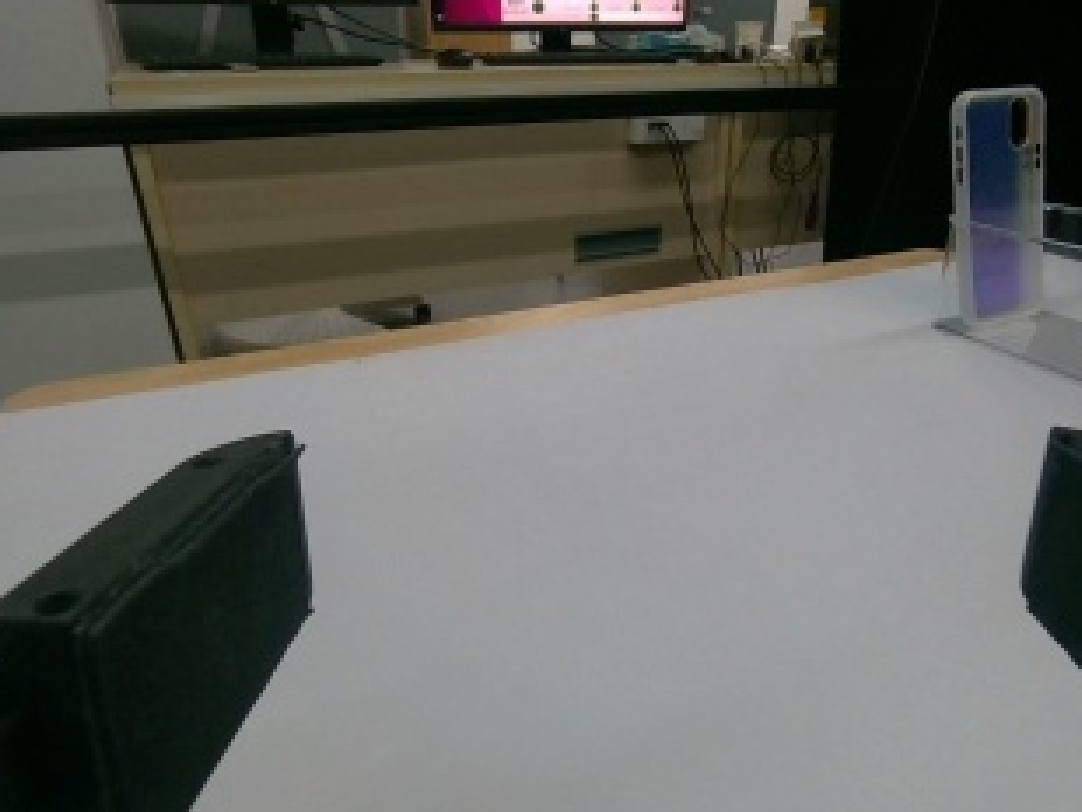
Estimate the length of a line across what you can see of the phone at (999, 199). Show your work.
Actual span ≈ 14.4 cm
Edges: (999, 89), (999, 320)
Span in the image = 320 − 89 = 231 px
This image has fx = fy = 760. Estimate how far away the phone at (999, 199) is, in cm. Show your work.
Distance from the camera = focal length × actual span ÷ span in the image = 760 × 14.4 ÷ 231 = 47.4 cm
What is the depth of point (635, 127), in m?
1.582
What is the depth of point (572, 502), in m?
0.318
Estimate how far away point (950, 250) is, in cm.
48.1
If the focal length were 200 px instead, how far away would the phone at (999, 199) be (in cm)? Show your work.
Distance from the camera = focal length × actual span ÷ span in the image = 200 × 14.4 ÷ 231 = 12.5 cm
